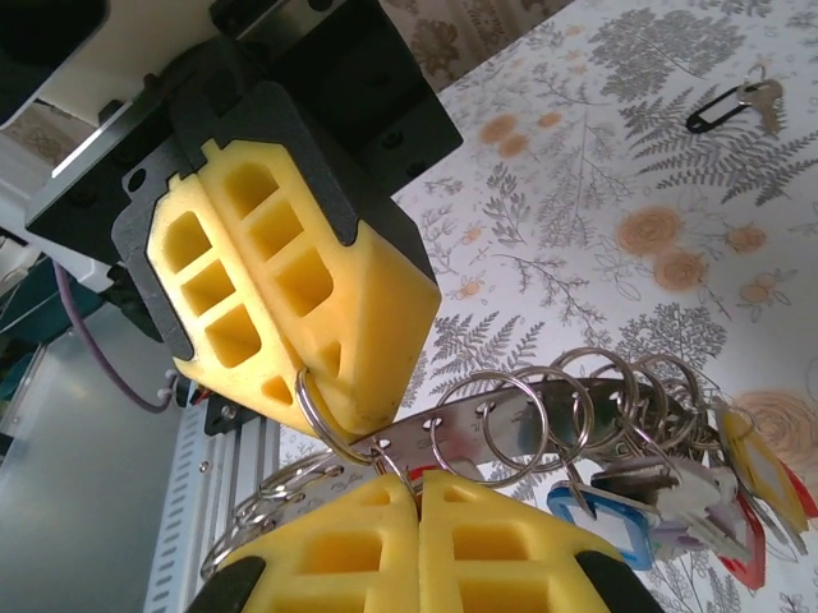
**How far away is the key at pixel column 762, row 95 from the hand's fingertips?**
The key at pixel column 762, row 95 is 390 millimeters away.

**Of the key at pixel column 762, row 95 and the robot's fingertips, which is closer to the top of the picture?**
The key at pixel column 762, row 95 is closer to the top edge than the robot's fingertips.

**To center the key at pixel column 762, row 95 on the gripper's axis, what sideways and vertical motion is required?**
It's 243 millimeters right and 60 millimeters up in the gripper's frame.

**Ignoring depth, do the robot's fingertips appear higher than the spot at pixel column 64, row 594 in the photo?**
Yes.

